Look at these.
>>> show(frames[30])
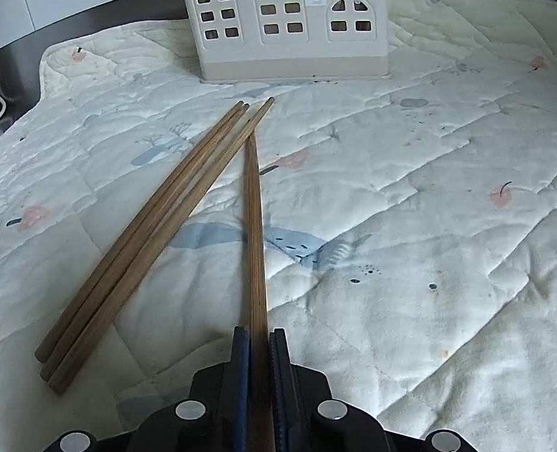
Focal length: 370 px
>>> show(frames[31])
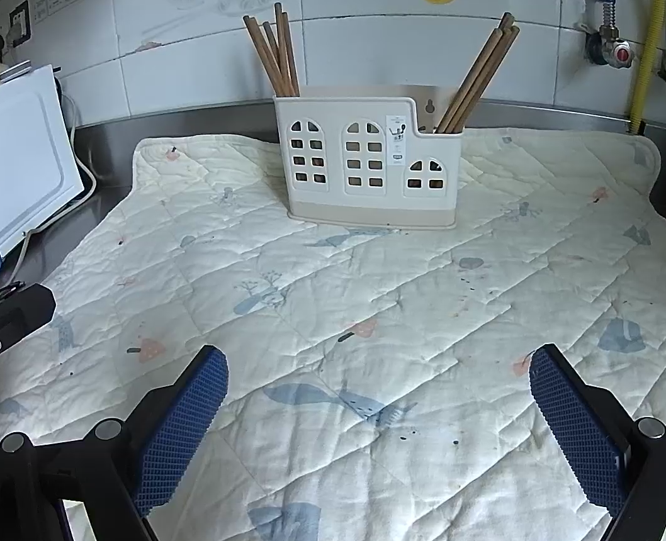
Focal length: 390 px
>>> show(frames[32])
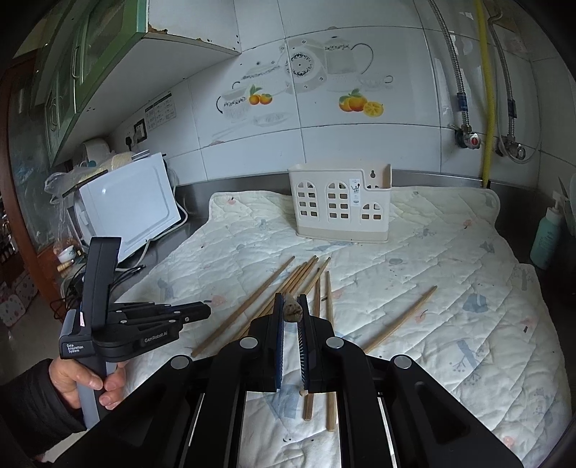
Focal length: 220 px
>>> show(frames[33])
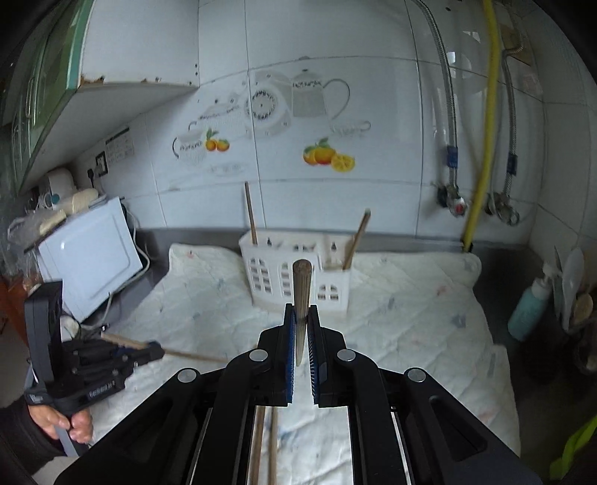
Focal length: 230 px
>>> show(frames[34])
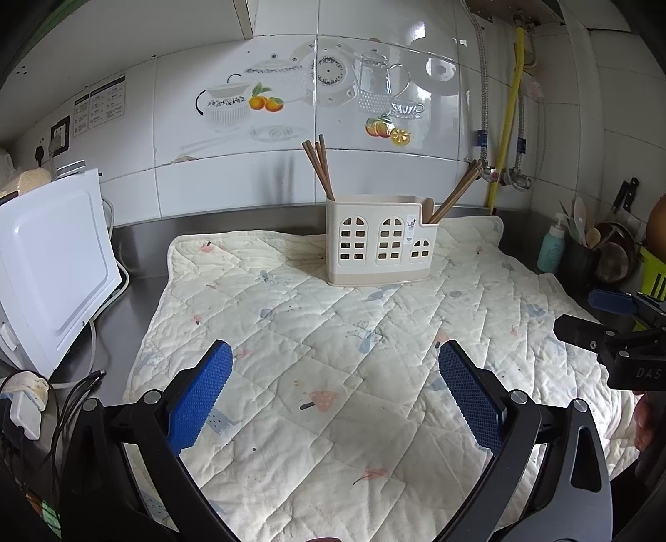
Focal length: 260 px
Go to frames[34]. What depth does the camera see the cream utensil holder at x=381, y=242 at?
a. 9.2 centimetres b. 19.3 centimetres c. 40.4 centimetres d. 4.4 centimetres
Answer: c. 40.4 centimetres
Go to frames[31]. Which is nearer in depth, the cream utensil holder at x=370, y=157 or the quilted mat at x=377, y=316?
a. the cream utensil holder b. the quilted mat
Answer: b. the quilted mat
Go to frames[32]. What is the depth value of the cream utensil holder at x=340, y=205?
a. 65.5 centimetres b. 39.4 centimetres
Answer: b. 39.4 centimetres
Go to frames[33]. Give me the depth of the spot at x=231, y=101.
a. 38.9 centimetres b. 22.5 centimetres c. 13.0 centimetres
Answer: a. 38.9 centimetres
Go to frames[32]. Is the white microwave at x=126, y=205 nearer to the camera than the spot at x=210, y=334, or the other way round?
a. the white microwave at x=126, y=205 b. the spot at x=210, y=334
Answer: b. the spot at x=210, y=334
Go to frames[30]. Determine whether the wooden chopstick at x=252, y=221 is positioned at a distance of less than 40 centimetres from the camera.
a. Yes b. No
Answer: a. Yes
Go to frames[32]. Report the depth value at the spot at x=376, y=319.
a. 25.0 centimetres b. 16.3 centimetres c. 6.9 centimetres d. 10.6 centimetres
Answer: a. 25.0 centimetres
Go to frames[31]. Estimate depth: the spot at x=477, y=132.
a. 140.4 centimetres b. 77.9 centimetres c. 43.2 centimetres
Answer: c. 43.2 centimetres
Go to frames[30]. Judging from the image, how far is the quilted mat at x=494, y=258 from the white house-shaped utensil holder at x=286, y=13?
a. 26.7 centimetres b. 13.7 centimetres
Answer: a. 26.7 centimetres
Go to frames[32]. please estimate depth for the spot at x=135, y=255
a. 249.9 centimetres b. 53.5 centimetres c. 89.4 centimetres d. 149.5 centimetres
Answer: b. 53.5 centimetres
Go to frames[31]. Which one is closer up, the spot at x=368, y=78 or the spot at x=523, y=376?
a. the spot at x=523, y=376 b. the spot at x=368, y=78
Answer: a. the spot at x=523, y=376
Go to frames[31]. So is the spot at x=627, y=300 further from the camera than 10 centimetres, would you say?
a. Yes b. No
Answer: a. Yes
